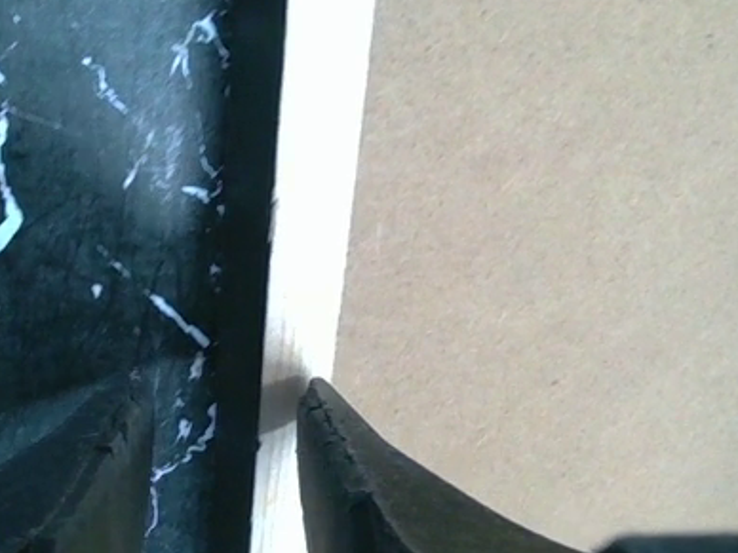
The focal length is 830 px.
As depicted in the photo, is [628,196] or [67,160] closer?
[67,160]

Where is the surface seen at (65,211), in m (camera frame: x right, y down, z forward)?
(-0.051, -0.011, 0.132)

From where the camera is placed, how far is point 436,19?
0.14 m

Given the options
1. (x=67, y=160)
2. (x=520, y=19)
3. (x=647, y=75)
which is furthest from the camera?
(x=647, y=75)

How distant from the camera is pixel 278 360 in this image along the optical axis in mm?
152

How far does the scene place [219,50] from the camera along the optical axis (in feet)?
0.44

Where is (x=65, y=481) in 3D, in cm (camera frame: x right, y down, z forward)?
(-3.4, 2.3, 8.8)

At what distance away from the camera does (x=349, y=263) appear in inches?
6.08

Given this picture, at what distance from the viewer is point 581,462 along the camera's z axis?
0.23 metres

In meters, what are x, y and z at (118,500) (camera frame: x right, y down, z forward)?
(-0.034, 0.031, 0.109)

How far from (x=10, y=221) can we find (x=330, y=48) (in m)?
0.06

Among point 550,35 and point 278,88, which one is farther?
point 550,35

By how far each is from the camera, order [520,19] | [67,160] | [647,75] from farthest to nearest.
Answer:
[647,75]
[520,19]
[67,160]

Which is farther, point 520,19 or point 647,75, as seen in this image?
point 647,75

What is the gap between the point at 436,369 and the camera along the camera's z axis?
0.590ft

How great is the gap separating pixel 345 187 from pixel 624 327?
0.314 feet

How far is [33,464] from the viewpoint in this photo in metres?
0.09

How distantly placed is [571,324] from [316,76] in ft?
0.31

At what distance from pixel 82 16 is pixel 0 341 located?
5.7cm

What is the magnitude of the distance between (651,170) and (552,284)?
32 millimetres

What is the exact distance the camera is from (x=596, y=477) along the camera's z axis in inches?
9.12

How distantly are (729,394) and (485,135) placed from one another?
0.432 feet

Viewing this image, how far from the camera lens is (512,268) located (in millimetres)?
178
